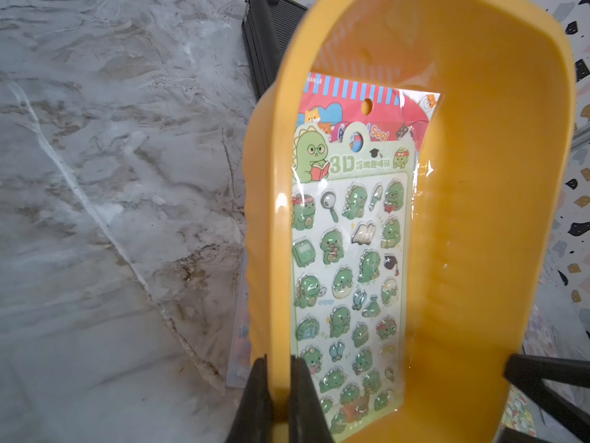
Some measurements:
what depth is the spot at pixel (416, 158) at
In mm, please. Number only. 154
Depth check: which is nearer the camera, the spot at pixel (129, 171) or the spot at pixel (6, 363)? spot at pixel (6, 363)
For the log: distance between the spot at pixel (6, 363) and the red sheet at (333, 111)? In mm, please. Number only. 222
Please compare the red sheet at (333, 111) and the spot at pixel (518, 208) and say which is nearer to the camera. red sheet at (333, 111)
What distance is there between the spot at pixel (518, 208) and the spot at pixel (203, 64)? In mm, please. Number only. 341
Which one is deeper in the image, the spot at pixel (316, 248) or the spot at pixel (203, 64)? spot at pixel (203, 64)
